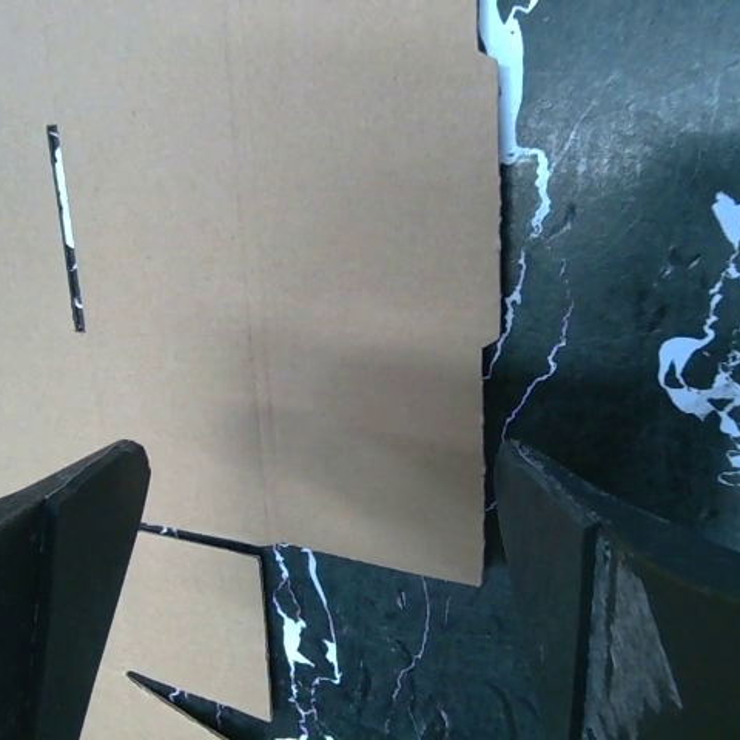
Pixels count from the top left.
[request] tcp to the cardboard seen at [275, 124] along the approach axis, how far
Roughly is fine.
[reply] 7 centimetres
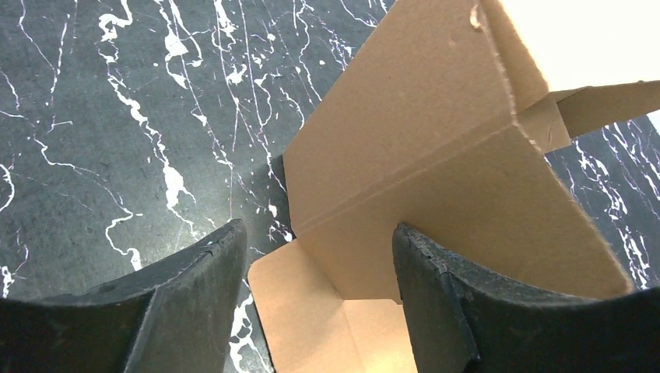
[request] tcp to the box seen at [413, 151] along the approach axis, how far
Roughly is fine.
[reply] 1 centimetre
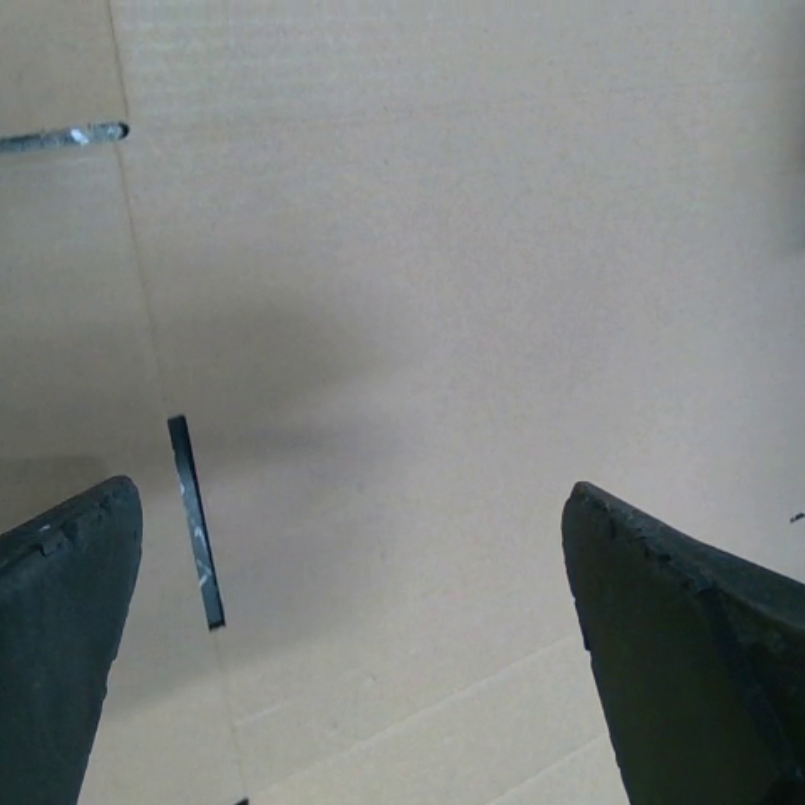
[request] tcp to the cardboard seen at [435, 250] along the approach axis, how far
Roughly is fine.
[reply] 7 centimetres
